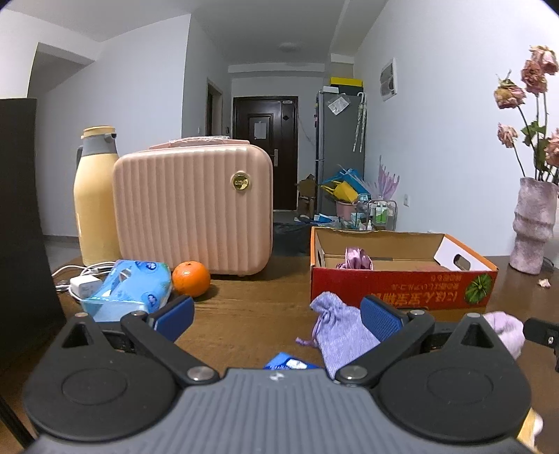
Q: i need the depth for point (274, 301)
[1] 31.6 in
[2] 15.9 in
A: 2
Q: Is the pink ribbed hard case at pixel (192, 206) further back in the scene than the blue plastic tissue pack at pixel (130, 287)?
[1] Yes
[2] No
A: 1
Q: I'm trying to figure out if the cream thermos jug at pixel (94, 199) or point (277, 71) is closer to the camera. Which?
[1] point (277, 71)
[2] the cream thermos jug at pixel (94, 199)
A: 2
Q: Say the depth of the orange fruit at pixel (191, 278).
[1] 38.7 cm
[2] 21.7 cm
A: 1
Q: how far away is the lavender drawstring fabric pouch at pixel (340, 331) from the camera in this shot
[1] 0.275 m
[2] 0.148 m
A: 1
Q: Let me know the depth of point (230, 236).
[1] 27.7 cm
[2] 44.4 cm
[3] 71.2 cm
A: 2
